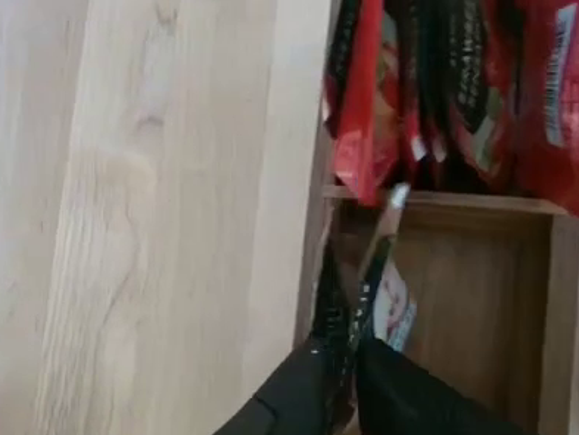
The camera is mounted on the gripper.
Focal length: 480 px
Projected onto the approach axis, the distance from the fingertips to the wooden tray at (x=565, y=316) comes to 2.3 inches.
The lateral offset of the wooden tray at (x=565, y=316) from the gripper fingertips is 3.5 inches right.
